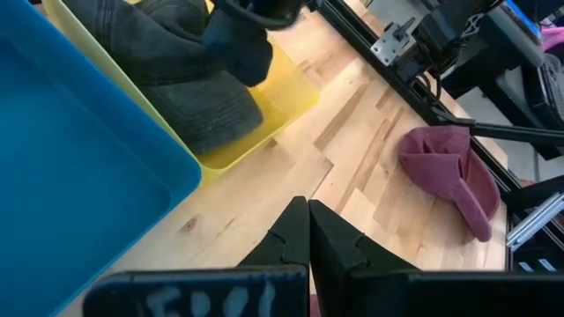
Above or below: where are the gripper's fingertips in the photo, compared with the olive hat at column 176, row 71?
below
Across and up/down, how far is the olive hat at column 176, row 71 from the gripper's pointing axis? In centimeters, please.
left 12.2 centimeters, up 4.3 centimeters
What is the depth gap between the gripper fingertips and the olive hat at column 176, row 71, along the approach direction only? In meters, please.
0.210 meters
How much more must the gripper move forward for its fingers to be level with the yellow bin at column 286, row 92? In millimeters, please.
328 millimeters
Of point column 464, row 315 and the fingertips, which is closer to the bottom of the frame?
point column 464, row 315
